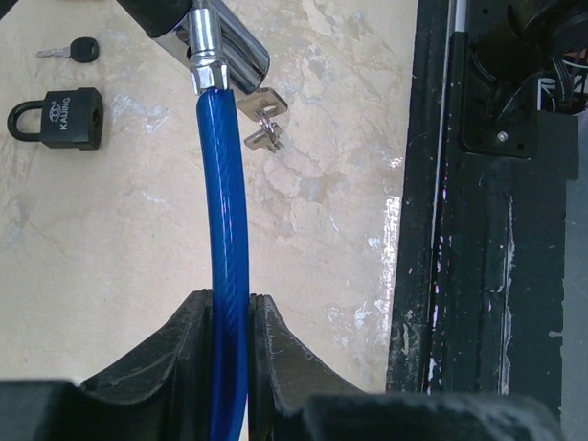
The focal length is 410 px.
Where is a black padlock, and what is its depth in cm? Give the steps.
Position in the image: (70, 107)
Edge pixels: (8, 119), (102, 119)
Size in the image = 102 - 8 = 94 px
Actual size ≈ 9.2 cm
Depth = focal length * actual size / size in the image = 410 * 9.2 / 94 = 40.1 cm
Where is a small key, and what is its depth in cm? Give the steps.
Position in the image: (83, 50)
Edge pixels: (47, 50), (99, 50)
Size in the image = 99 - 47 = 52 px
Actual size ≈ 5.5 cm
Depth = focal length * actual size / size in the image = 410 * 5.5 / 52 = 43.4 cm
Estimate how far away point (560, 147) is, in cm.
39.0
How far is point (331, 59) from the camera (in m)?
0.42
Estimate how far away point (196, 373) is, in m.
0.09
